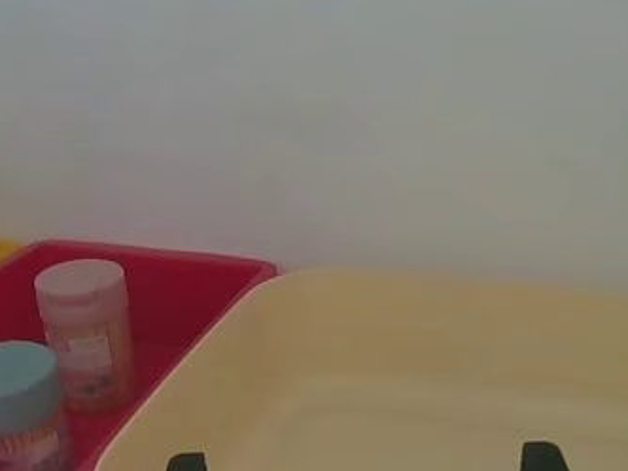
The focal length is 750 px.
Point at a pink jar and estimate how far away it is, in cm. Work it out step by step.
Pixel: (80, 292)
Edges: (76, 260), (101, 409)
Apparent span = √((101 − 76)² + (409 − 260)²) = 151 px
Actual span ≈ 8.8 cm
Depth = focal length × actual span ÷ apparent span = 750 × 8.8 ÷ 151 = 43.7 cm
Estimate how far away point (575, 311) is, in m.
0.42
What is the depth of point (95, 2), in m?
0.44
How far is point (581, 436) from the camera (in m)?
0.42
